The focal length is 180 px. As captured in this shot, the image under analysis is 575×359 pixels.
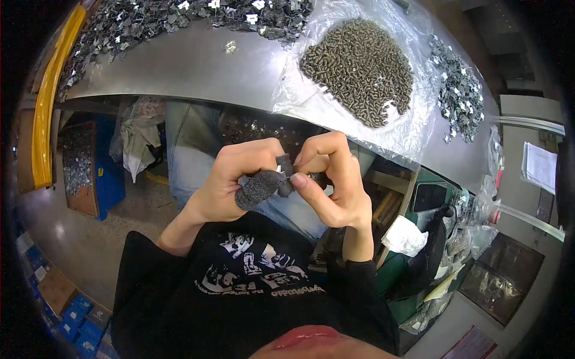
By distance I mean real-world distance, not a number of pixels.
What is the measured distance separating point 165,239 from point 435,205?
0.649 m

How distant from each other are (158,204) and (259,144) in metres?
1.085

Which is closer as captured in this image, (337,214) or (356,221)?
(337,214)

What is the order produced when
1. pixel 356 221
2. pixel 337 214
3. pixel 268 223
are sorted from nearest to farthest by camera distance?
1. pixel 337 214
2. pixel 356 221
3. pixel 268 223

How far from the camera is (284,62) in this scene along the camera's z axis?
25.3cm

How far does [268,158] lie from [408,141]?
1.072 feet

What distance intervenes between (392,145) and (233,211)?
12.26 inches

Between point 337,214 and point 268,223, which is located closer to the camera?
point 337,214

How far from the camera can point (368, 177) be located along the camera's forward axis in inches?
23.19

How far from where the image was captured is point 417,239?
1.210ft

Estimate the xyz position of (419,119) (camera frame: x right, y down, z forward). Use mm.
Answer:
(287, -143, 316)

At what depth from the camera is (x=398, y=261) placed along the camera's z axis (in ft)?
1.373

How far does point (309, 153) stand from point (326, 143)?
0.055 feet

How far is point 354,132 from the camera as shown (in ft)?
0.970

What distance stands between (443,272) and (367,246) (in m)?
0.493

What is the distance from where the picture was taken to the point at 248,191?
0.159 meters

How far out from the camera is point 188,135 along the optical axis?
390mm

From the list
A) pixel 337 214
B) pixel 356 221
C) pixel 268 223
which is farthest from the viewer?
pixel 268 223

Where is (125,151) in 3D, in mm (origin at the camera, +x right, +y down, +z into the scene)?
(-568, -114, 438)

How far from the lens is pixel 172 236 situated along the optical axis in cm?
25.3

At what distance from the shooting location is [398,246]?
388mm

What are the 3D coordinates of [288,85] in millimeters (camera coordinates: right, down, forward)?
(-2, -157, 264)
